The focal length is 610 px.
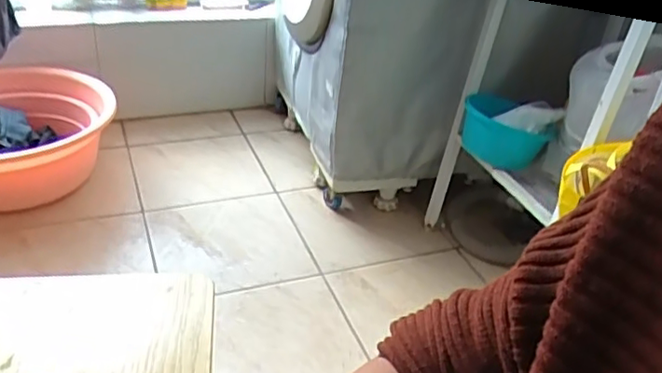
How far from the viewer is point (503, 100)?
123.5 centimetres

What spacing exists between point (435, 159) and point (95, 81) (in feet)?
2.71

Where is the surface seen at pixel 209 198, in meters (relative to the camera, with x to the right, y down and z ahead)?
(-0.278, 0.027, 1.397)

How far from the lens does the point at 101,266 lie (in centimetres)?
114.8

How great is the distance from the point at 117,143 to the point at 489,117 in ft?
3.04

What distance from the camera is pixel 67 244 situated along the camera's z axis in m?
1.17

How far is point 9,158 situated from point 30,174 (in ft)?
0.20

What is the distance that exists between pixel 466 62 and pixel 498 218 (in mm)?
371

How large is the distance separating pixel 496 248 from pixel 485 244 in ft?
0.08

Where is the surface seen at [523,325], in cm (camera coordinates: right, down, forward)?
(8.9, 6.4, 28.2)

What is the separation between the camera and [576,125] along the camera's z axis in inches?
42.55

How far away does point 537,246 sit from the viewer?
29.7 centimetres

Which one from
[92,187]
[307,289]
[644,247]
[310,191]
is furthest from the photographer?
[310,191]

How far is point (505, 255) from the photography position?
130.4cm

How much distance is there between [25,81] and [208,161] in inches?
18.07

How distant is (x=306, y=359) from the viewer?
3.256 ft

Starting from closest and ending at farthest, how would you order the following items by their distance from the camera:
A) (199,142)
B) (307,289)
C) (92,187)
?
(307,289) < (92,187) < (199,142)

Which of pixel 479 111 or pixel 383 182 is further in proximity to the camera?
pixel 383 182

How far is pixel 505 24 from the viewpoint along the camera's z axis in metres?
1.18

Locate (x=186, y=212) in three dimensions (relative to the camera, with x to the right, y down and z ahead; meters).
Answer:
(-0.317, 0.056, 1.345)

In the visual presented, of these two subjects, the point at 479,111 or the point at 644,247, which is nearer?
the point at 644,247

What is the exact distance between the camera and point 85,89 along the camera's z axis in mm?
1466

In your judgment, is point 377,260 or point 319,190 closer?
point 377,260
